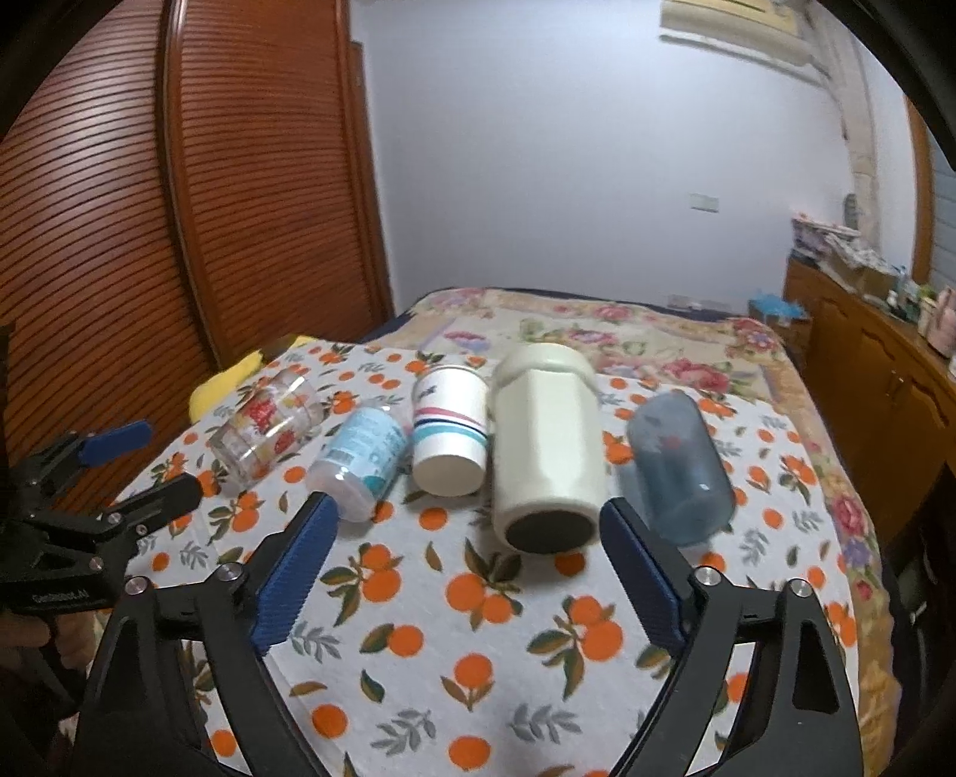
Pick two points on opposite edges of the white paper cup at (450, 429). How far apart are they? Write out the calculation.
Real size ≈ 10.3 cm
Edges: (450, 365), (450, 496)
Size in pixels = 496 − 365 = 131 px
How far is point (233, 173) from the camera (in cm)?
65.4
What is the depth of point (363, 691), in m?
0.148
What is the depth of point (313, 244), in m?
0.996
